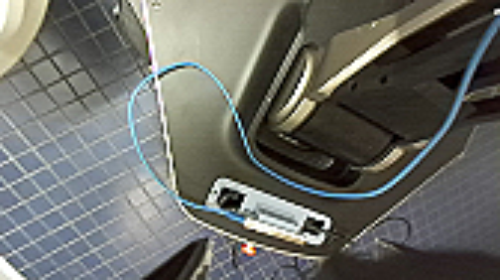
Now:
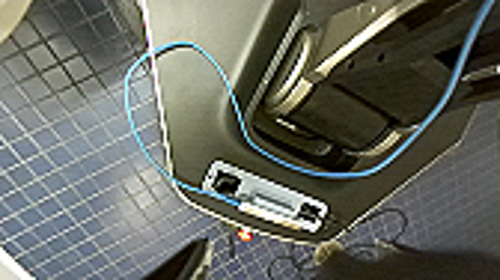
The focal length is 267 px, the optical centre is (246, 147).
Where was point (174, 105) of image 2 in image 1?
[177, 123]
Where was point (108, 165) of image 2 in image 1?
[112, 177]
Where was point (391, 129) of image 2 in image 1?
[394, 144]
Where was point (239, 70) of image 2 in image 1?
[242, 87]
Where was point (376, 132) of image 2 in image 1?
[379, 148]
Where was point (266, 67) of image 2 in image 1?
[269, 84]
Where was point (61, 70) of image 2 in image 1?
[65, 84]
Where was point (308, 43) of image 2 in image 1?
[310, 61]
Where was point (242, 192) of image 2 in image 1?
[245, 207]
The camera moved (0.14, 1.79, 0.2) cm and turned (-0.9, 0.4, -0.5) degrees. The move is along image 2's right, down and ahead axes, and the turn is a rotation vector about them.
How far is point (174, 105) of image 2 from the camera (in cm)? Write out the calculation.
Same point in image 1: (177, 123)
Lens distortion: small
With the camera's turn undone = (177, 123) rotated by (0.9, -0.4, 0.5) degrees = (175, 118)
Shift in y = 118 - 105 = 13 px
Pixels from centre = 118 - 147 = -29 px
Depth = (focal length * move down - pixels from centre * move ahead) / shift = (267 * 1.79 - (-29) * 0.2) / 13 = (477.93 - (-5.8)) / 13 = 483.73 / 13 = 37.2 cm
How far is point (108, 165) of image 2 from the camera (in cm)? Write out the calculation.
Same point in image 1: (112, 177)
Lens distortion: small
With the camera's turn undone = (112, 177) rotated by (0.9, -0.4, 0.5) degrees = (110, 172)
Shift in y = 172 - 165 = 7 px, too small to triangulate
Depth ≈ 70.3 cm
